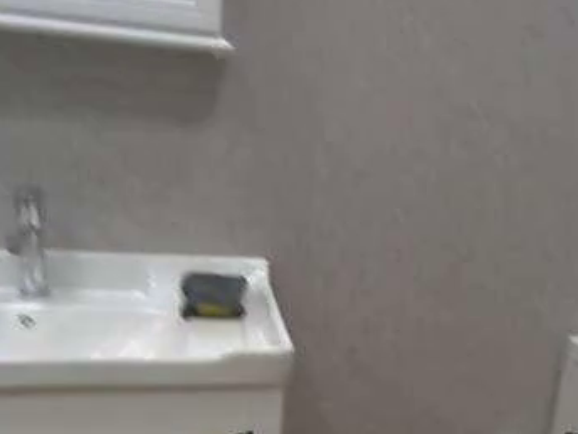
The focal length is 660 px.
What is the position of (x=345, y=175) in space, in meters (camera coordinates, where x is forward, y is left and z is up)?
(1.293, -0.112, 0.078)

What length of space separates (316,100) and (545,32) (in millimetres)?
476

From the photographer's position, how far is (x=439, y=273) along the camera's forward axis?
1338mm

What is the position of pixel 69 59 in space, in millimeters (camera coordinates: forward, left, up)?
(1214, 367, 263)

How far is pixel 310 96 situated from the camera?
1265mm

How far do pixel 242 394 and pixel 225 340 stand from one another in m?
0.179

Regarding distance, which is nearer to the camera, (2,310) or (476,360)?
(2,310)

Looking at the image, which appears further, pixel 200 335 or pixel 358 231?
pixel 358 231

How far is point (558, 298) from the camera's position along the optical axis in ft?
4.504

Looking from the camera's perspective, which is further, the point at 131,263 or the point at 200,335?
the point at 131,263

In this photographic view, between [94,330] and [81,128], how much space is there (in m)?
0.356

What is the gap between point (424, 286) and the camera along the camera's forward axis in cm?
134.0

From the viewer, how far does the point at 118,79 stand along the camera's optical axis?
122.6 cm

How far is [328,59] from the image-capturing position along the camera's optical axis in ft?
4.127

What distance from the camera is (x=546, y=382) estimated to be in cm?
139.9

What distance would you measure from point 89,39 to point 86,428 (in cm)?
68.1

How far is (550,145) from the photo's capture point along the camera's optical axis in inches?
52.07

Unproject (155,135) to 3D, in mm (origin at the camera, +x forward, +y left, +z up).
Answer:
(1247, 235, 143)

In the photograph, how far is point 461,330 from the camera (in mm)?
1361

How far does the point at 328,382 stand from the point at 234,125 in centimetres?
54.9

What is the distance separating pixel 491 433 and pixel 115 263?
882 mm
